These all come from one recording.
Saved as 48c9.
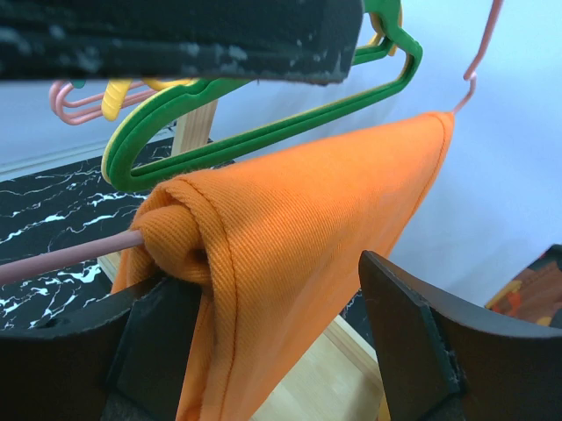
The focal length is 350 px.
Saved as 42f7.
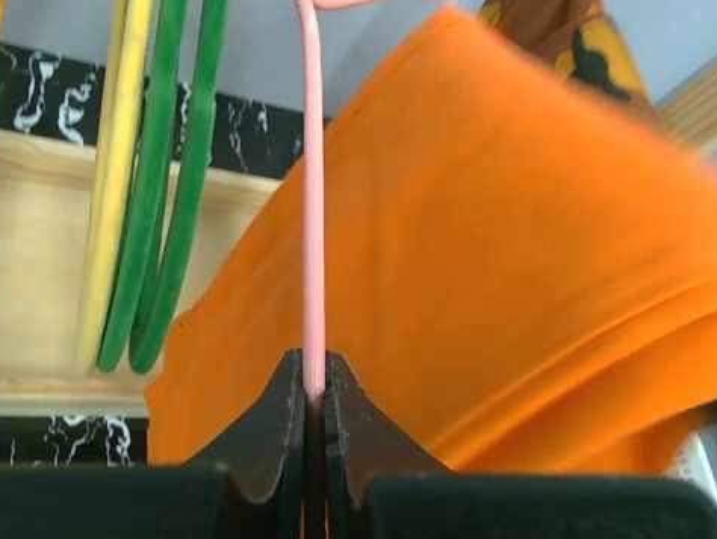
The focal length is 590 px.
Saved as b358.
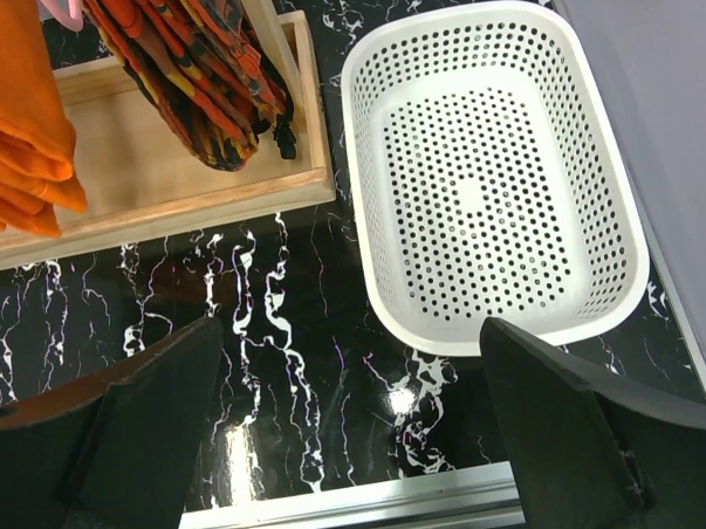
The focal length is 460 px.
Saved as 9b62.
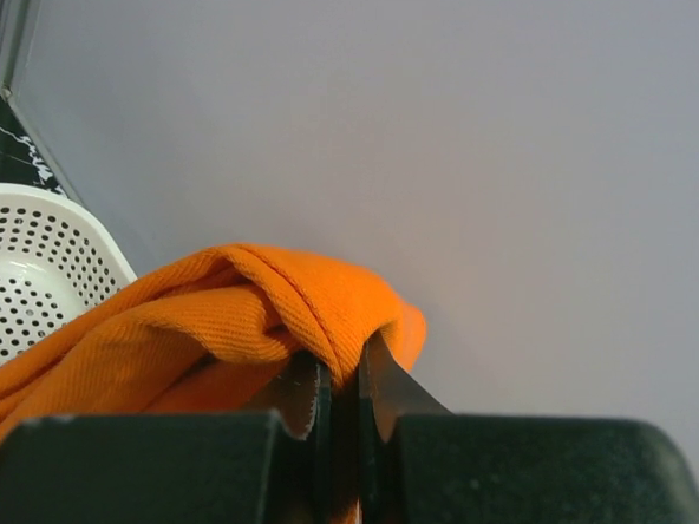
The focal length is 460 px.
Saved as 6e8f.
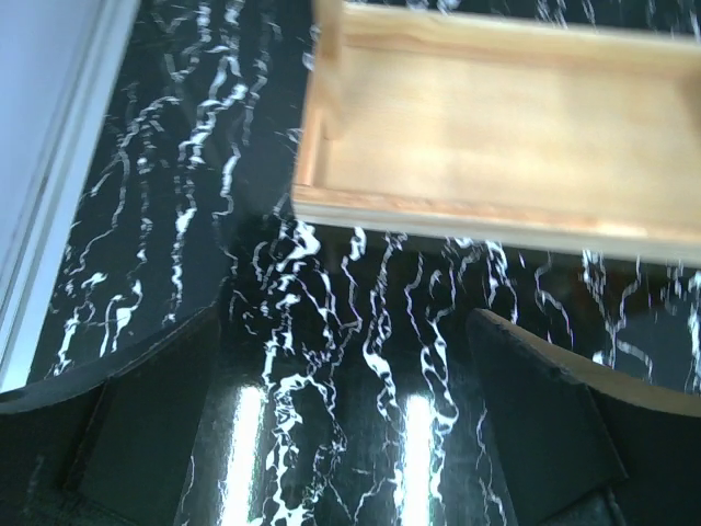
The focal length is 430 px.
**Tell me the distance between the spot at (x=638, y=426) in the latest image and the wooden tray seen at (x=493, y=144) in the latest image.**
444 millimetres

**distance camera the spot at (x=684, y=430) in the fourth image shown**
294 millimetres

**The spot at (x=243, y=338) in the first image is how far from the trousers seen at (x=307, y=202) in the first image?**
57 millimetres

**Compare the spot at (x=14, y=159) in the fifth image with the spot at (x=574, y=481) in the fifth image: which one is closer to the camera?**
The spot at (x=574, y=481) in the fifth image

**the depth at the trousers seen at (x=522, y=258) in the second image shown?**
170 millimetres

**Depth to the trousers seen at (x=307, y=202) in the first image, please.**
135 millimetres

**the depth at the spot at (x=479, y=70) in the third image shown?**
536 millimetres

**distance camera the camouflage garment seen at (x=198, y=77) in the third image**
338 millimetres

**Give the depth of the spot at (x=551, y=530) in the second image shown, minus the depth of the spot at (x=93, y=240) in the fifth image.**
-391 millimetres

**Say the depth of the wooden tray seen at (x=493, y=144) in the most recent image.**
464 millimetres

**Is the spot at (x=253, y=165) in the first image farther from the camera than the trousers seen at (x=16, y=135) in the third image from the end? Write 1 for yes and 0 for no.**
0

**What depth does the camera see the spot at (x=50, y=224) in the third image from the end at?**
468 millimetres

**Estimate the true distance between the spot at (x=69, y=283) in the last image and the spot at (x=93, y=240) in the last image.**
47 millimetres

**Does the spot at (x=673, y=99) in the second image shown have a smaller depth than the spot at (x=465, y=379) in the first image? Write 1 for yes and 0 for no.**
0

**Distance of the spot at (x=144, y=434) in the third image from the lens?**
97 millimetres

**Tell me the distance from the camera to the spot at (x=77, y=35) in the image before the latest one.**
491 millimetres

